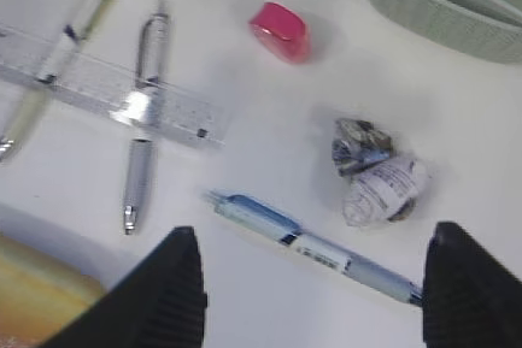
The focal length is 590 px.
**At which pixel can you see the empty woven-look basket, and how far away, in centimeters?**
(469, 7), 31 centimetres

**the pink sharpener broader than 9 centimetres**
no

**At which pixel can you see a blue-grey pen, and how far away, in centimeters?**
(312, 248), 34 centimetres

